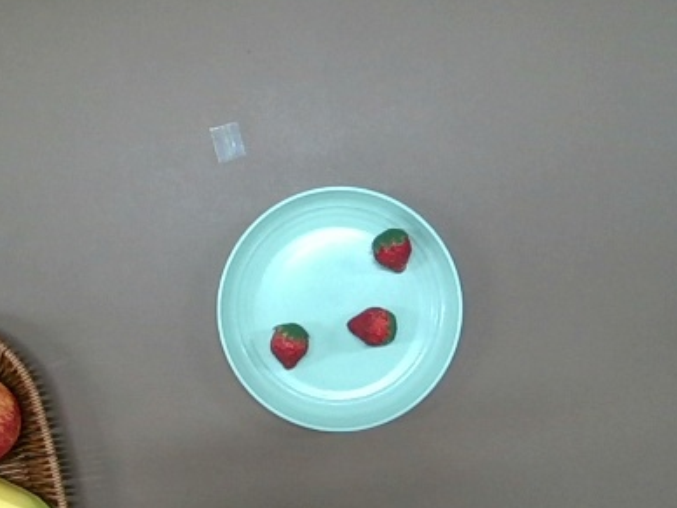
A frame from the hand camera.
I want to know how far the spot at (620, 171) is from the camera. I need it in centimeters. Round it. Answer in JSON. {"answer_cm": 58}
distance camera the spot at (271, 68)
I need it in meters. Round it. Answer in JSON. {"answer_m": 0.57}
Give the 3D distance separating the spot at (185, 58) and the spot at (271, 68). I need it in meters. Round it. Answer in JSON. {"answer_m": 0.07}
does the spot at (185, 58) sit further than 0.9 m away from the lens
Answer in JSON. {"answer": false}
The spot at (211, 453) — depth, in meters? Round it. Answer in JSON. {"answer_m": 0.56}
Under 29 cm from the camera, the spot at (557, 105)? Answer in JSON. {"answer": false}
